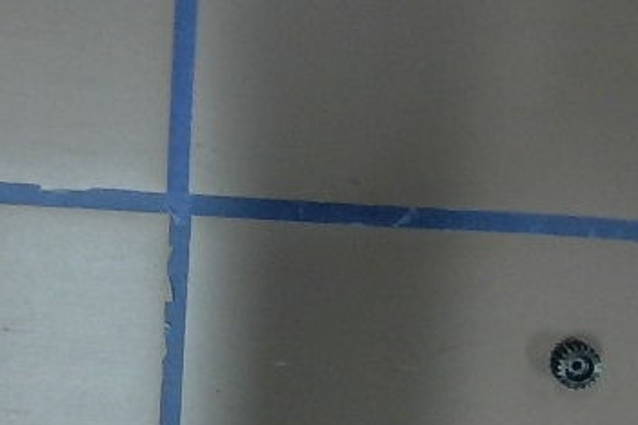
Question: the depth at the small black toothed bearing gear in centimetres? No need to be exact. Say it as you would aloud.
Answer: forty centimetres

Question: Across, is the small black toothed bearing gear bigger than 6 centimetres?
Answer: no

